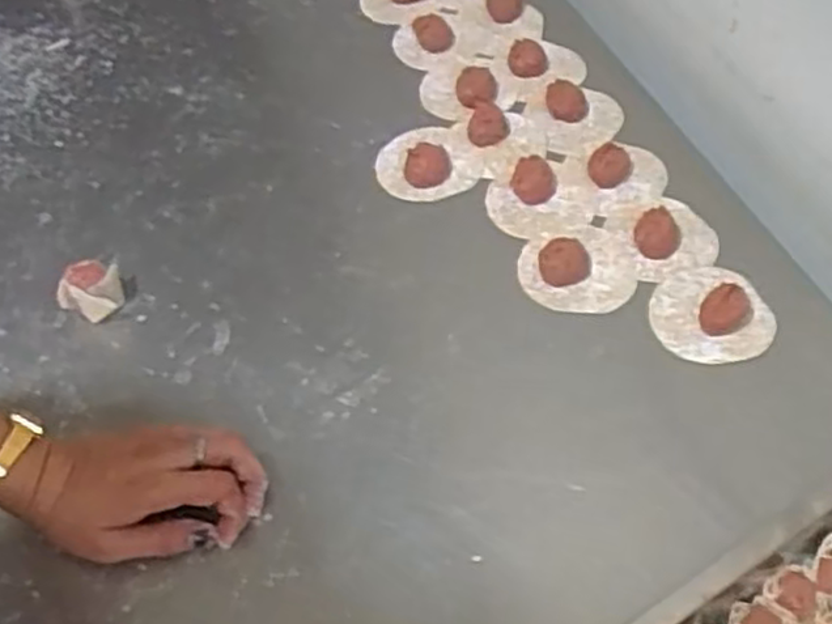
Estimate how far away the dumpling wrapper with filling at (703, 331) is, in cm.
62.2
